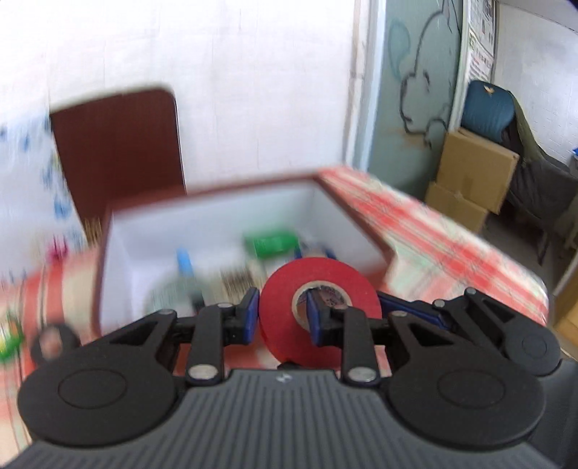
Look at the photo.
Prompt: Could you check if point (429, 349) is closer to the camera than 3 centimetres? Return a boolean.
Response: false

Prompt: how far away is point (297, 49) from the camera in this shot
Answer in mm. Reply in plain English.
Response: The camera is separated from point (297, 49) by 486 millimetres.

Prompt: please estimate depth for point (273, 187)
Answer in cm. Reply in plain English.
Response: The estimated depth of point (273, 187) from the camera is 35.4 centimetres.

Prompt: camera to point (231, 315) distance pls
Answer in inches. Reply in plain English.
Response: Point (231, 315) appears at a camera distance of 4.1 inches.

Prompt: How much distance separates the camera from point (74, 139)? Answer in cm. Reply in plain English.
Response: Along the camera's viewing axis, point (74, 139) is 29.5 centimetres out.

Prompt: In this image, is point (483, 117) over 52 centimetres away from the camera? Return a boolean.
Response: true

